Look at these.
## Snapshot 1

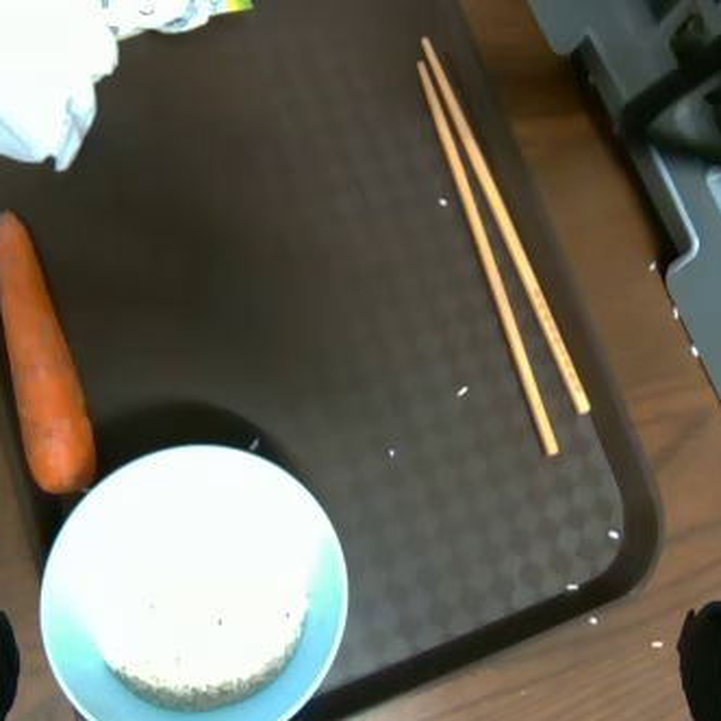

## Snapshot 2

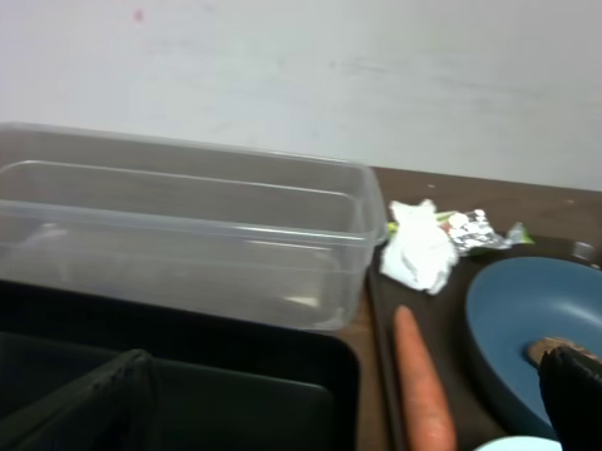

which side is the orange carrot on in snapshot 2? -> Right
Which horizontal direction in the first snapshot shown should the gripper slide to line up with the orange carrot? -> Left
